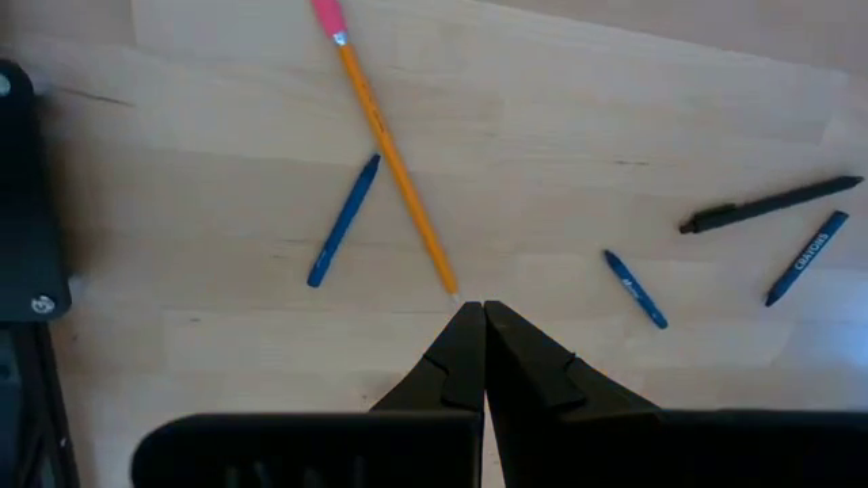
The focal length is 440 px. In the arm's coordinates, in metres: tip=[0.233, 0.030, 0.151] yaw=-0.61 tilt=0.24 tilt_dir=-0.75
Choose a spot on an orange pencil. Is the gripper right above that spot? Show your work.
Orange pencil: pixel (395, 156)
Spot straight below the gripper: (389, 179)
Offset right in the picture ~ 0.003 m
Offset up in the picture ~ 0.014 m
Picture right, in the arm's axes = (cos(yaw), sin(yaw)) = (cos(-0.61), sin(-0.61)) = (0.820, -0.573)
Picture up, in the arm's axes = (-sin(yaw), cos(yaw)) = (0.573, 0.820)
Move = offset right * picture right + offset up * picture up = 0.003 * (0.820, -0.573) + 0.014 * (0.573, 0.820) = (0.010, 0.010) m
Goal = tip + move = (0.233, 0.030) + (0.010, 0.010) = (0.243, 0.040) m
Distance to move = sqrt(0.010**2 + 0.010**2) = 0.014 m
Lined up (within 0.02 m)? 0.014 < 0.02, so yes
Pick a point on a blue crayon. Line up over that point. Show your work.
Blue crayon: pixel (342, 220)
Spot straight below the gripper: (389, 179)
Offset right in the picture ~ -0.029 m
Offset up in the picture ~ -0.021 m
Picture right, in the arm's axes = (cos(yaw), sin(yaw)) = (cos(-0.61), sin(-0.61)) = (0.820, -0.573)
Picture up, in the arm's axes = (-sin(yaw), cos(yaw)) = (0.573, 0.820)
Move = offset right * picture right + offset up * picture up = -0.029 * (0.820, -0.573) + (-0.021) * (0.573, 0.820) = (-0.036, -0.001) m
Goal = tip + move = (0.233, 0.030) + (-0.036, -0.001) = (0.197, 0.029) m
Distance to move = sqrt((-0.036)**2 + (-0.001)**2) = 0.036 m
Lined up before the move (within 0.02 m)? 0.036 >= 0.02, so no
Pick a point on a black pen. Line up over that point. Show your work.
Black pen: pixel (772, 204)
Spot straight below the gripper: (389, 179)
Offset right in the picture ~ 0.274 m
Offset up in the picture ~ -0.031 m
Picture right, in the arm's axes = (cos(yaw), sin(yaw)) = (cos(-0.61), sin(-0.61)) = (0.820, -0.573)
Picture up, in the arm's axes = (-sin(yaw), cos(yaw)) = (0.573, 0.820)
Move = offset right * picture right + offset up * picture up = 0.274 * (0.820, -0.573) + (-0.031) * (0.573, 0.820) = (0.207, -0.182) m
Goal = tip + move = (0.233, 0.030) + (0.207, -0.182) = (0.440, -0.152) m
Distance to move = sqrt(0.207**2 + (-0.182)**2) = 0.276 m
Lined up before the move (within 0.02 m)? 0.276 >= 0.02, so no
